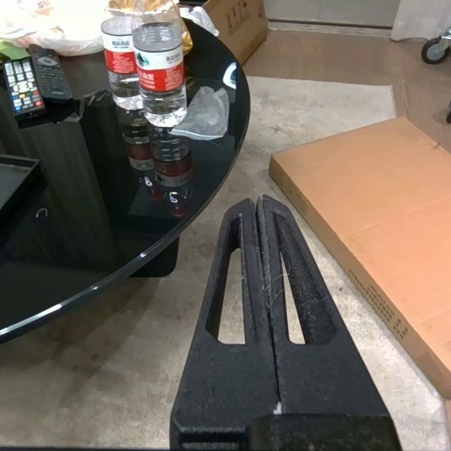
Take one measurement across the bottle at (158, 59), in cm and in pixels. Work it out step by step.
Actual size: about 6.3 cm
Endpoints: (135, 61), (183, 57)
Size in pixels = sqrt((183 - 135)^2 + (61 - 57)^2) = 48 px
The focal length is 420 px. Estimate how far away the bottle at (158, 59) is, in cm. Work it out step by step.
Depth = focal length * actual size / size in pixels = 420 * 6.3 / 48 = 55.1 cm
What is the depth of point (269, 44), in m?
1.777
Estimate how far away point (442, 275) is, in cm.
86.8
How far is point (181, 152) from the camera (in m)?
0.587
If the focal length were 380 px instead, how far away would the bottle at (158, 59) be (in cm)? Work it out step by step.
Depth = focal length * actual size / size in pixels = 380 * 6.3 / 48 = 49.9 cm
